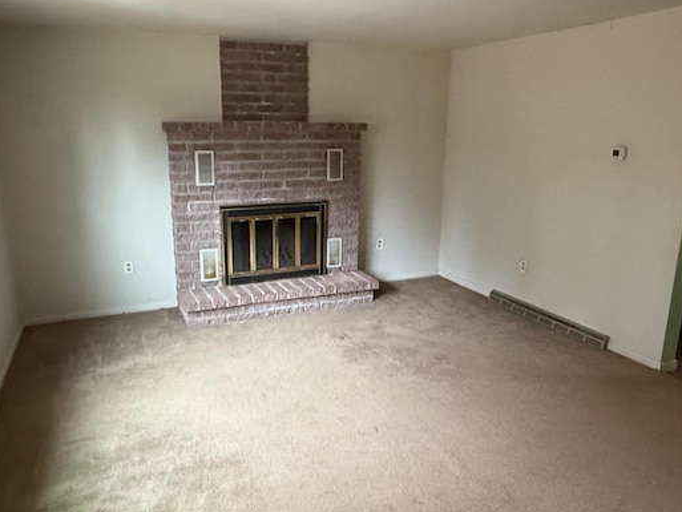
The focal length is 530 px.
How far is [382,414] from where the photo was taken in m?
2.89

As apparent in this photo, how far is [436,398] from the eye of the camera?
3.08m

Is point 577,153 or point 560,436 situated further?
point 577,153

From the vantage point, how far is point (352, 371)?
11.1ft

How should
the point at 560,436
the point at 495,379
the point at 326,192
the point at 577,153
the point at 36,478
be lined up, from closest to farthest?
the point at 36,478 → the point at 560,436 → the point at 495,379 → the point at 577,153 → the point at 326,192

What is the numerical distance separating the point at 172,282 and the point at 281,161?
1.40m

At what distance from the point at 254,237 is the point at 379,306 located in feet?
4.06

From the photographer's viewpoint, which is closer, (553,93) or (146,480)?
(146,480)

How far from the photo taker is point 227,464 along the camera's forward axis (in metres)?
2.42

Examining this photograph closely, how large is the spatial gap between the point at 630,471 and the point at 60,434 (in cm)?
273

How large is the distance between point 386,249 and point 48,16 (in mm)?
3405

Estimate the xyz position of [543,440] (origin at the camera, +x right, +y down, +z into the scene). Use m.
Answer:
(1.00, 0.91, 2.68)

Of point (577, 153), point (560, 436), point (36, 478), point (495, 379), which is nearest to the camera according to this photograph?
point (36, 478)

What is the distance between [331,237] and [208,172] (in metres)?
1.26

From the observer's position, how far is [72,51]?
383 centimetres

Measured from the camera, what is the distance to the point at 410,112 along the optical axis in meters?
5.11

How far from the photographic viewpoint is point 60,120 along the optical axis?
389cm

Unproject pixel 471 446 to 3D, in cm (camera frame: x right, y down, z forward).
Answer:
(63, 93, 262)

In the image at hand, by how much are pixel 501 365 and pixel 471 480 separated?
51.3 inches

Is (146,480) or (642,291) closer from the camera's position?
(146,480)

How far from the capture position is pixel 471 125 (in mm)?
5022

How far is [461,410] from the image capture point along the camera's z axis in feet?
9.70

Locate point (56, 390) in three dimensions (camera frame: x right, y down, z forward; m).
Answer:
(-1.68, 0.79, 3.05)
